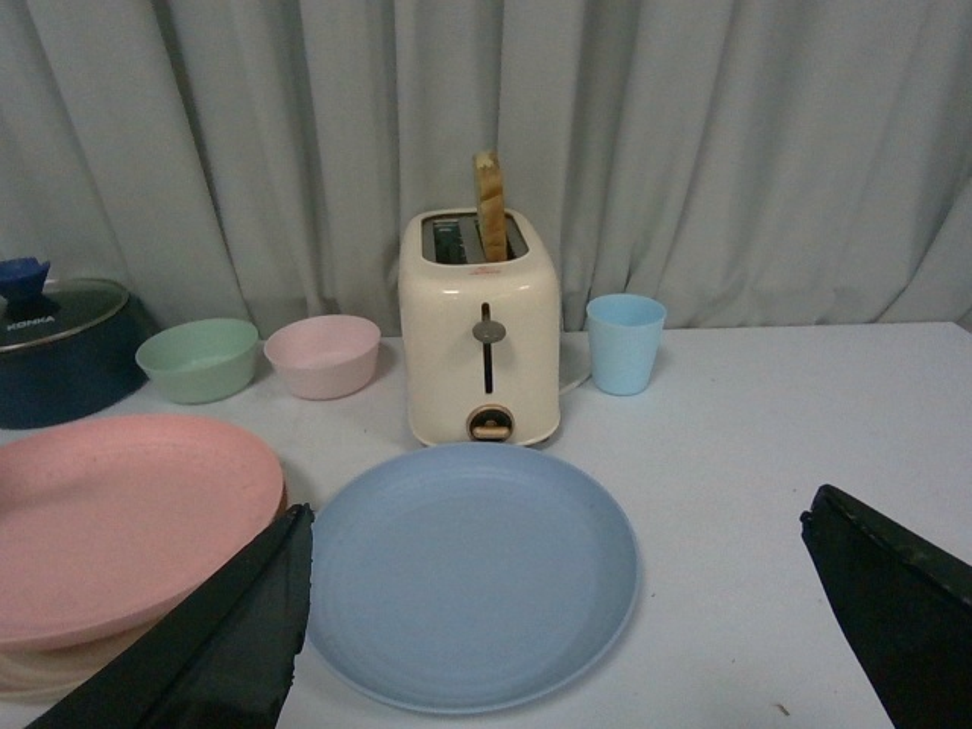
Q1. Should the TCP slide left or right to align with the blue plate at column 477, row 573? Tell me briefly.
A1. Left for the blue plate at column 477, row 573.

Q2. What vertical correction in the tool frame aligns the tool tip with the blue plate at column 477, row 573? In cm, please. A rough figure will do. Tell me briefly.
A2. Estimate: 26 centimeters down.

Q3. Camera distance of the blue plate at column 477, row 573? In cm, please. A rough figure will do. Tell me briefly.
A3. Depth: 41 centimeters.

